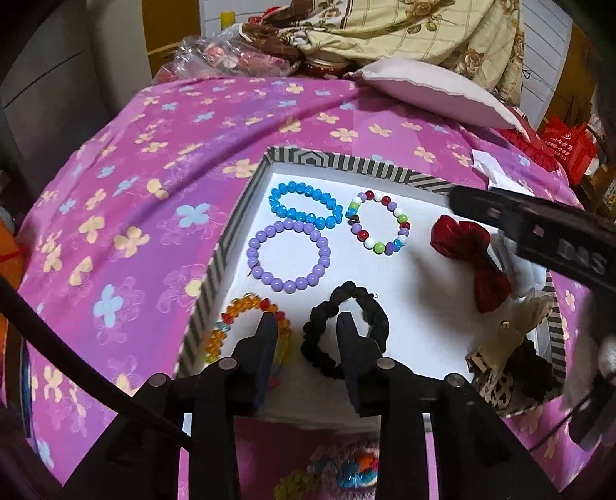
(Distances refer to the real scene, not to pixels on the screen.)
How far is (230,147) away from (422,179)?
227mm

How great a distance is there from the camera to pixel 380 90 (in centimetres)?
39.1

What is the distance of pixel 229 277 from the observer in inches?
6.86

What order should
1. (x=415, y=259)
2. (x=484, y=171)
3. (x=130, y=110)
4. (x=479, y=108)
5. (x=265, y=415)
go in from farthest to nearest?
1. (x=130, y=110)
2. (x=479, y=108)
3. (x=484, y=171)
4. (x=415, y=259)
5. (x=265, y=415)

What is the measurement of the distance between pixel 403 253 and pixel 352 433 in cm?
15.6

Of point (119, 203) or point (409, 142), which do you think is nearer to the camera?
point (119, 203)

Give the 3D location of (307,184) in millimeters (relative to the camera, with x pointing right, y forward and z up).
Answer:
(-1, 243, 78)

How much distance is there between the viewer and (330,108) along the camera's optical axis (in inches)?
14.58

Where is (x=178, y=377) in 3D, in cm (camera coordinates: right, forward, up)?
(-7.5, 10.8, -6.8)

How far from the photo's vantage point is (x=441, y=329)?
168 millimetres

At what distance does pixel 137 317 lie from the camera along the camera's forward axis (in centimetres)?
15.7

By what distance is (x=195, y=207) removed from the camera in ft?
0.73

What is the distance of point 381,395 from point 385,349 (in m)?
0.10

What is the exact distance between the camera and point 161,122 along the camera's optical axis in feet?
1.12

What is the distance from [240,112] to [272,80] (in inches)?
9.11

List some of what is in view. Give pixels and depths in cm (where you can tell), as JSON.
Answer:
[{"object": "leopard-print bow", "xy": [497, 385]}, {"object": "red bow", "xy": [466, 246], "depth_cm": 19.9}, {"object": "striped-walled box", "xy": [227, 239], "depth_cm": 16.7}, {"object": "black scrunchie", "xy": [370, 308], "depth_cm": 16.4}, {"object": "blue bead bracelet", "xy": [304, 210]}]

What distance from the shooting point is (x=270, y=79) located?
48.1 cm

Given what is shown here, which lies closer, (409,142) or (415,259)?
(415,259)
